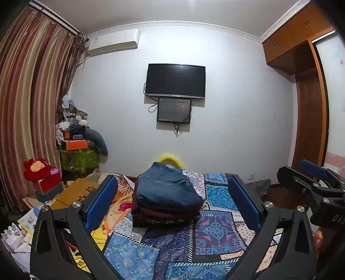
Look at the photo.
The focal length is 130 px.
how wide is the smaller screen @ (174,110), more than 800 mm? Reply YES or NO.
NO.
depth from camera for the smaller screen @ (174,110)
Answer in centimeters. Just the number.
153.7
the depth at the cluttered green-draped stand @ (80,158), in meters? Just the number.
1.267
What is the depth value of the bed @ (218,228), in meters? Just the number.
0.440
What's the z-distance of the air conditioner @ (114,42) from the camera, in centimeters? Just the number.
133.9
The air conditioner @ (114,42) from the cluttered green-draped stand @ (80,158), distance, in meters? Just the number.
1.592
